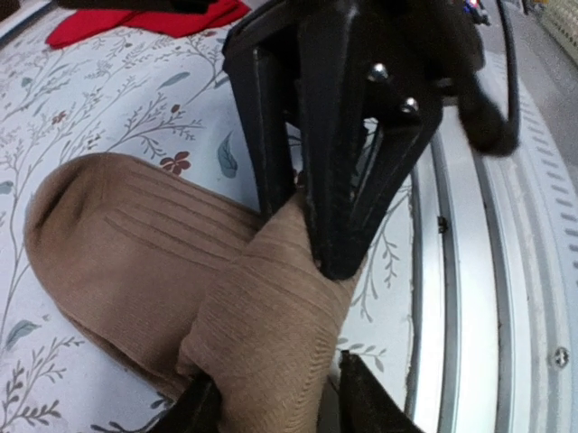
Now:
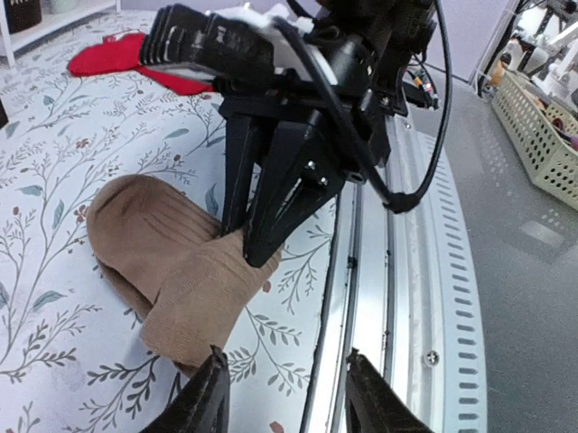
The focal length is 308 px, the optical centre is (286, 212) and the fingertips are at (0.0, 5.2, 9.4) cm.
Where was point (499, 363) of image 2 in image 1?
out of view
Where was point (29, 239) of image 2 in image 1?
[1, 252]
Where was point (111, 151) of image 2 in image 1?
[92, 118]
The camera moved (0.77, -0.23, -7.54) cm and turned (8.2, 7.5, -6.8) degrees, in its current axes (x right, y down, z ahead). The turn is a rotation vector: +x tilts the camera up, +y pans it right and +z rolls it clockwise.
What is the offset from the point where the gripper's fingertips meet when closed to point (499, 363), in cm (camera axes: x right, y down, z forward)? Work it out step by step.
Match in image 1: out of view, so can't triangulate
Depth: about 17.4 cm
Right of the camera: about 16.1 cm
Down from the camera: about 11.4 cm
Offset = (right, down, depth) - fingertips = (16.1, 11.4, 17.4) - (0.0, 5.2, 9.4) = (16.1, 6.2, 8.0) cm
Between the fingers? no
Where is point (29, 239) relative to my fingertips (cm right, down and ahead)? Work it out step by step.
Match in image 1: (1, 252)
Lens distortion: too large to triangulate
Depth: about 17.1 cm
Right of the camera: about -18.8 cm
Down from the camera: about 2.0 cm
Offset = (right, down, depth) - fingertips = (-18.8, 2.0, 17.1) - (0.0, 5.2, 9.4) = (-18.8, -3.2, 7.7) cm
Between the fingers? no
